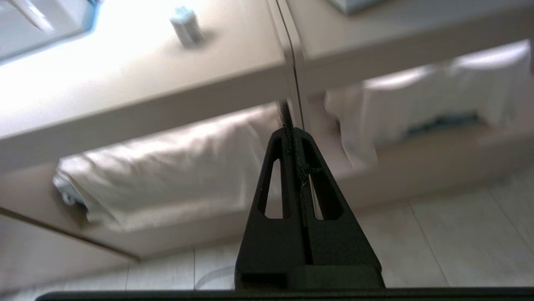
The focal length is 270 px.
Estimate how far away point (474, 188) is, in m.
1.16
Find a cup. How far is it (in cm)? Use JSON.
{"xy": [185, 27], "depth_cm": 51.7}
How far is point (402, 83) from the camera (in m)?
0.73
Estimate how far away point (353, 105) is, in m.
0.81
